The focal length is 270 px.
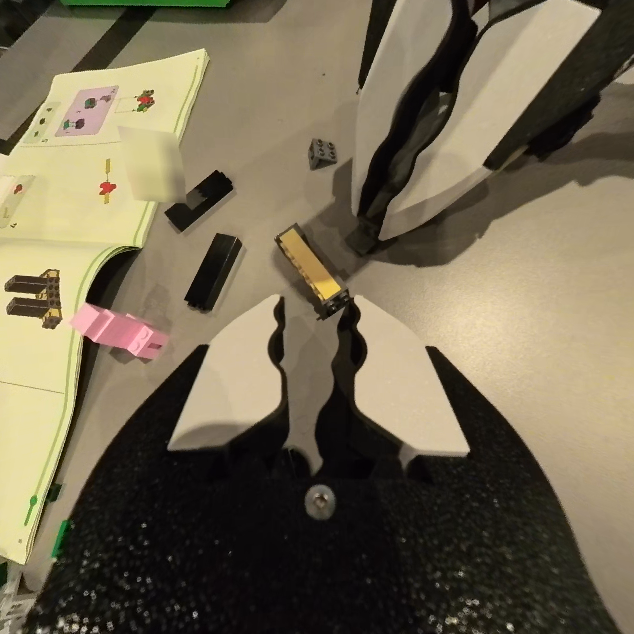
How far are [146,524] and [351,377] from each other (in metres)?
0.10

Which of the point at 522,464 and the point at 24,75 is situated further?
the point at 24,75

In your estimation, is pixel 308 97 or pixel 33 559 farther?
pixel 308 97

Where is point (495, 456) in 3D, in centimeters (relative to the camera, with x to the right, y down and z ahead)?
(4.1, 3.2, 6.1)

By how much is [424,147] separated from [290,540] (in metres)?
0.14

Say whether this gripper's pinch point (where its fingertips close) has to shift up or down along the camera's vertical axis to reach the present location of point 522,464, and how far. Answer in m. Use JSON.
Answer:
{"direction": "down", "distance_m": 0.042}

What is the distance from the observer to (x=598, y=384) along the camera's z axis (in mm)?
117

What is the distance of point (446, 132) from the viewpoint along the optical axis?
10.4 centimetres

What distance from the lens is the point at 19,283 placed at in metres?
0.17

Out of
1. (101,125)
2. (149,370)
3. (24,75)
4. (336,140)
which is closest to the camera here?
(149,370)

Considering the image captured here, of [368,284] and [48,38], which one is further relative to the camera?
[48,38]

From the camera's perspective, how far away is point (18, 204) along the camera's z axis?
225 millimetres

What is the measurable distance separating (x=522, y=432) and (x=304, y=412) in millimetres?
99

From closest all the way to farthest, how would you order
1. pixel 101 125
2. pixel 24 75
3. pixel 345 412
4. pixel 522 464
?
pixel 522 464 < pixel 345 412 < pixel 101 125 < pixel 24 75

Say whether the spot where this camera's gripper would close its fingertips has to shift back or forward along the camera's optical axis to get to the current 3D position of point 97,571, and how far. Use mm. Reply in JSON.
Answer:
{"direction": "back", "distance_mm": 100}

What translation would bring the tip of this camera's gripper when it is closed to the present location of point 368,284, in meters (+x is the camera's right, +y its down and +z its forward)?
(0.029, -0.009, 0.007)

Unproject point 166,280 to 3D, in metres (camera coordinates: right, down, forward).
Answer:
(-0.101, -0.025, 0.179)

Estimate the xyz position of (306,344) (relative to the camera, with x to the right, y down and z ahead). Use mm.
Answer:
(-6, 15, 147)

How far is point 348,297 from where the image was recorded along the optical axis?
14.5cm

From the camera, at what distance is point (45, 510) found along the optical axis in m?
0.15

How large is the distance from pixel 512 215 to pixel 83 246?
0.27 m

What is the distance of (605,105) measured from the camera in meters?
0.16

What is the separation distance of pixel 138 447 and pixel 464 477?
0.241 feet

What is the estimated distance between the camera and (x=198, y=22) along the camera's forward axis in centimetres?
26.8

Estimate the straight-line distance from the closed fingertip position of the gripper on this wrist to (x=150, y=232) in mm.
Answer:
142

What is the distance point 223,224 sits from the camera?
0.18 m

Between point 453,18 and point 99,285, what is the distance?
0.24 meters
